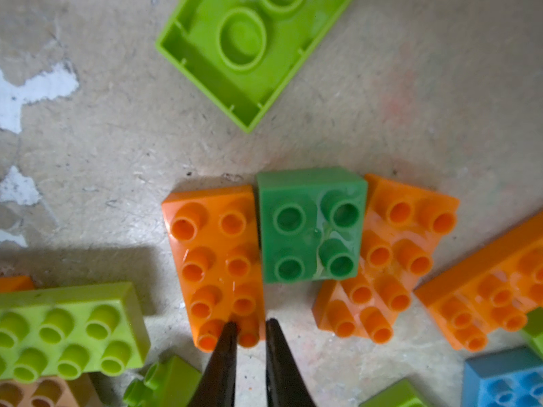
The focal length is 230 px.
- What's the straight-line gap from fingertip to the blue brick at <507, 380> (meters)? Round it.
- 0.13 meters
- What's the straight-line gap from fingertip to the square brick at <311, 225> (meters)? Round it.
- 0.05 meters
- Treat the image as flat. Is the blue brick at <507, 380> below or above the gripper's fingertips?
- below
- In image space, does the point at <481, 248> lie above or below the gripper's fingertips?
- above
